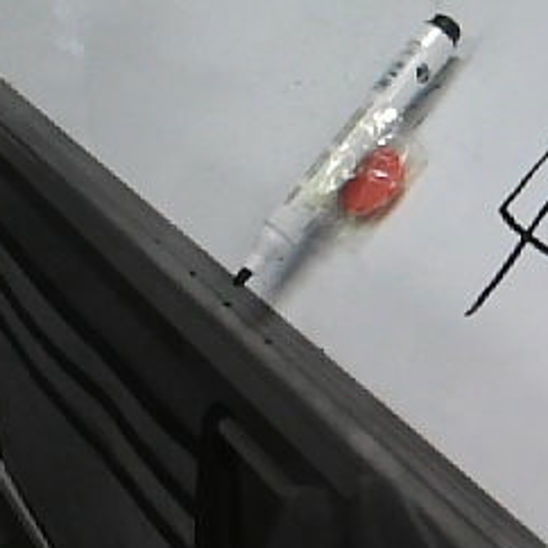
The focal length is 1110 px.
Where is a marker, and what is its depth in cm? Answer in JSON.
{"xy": [411, 75], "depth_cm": 41.8}
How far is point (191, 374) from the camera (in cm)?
52.0
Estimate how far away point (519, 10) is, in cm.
42.9
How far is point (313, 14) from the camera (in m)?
0.506
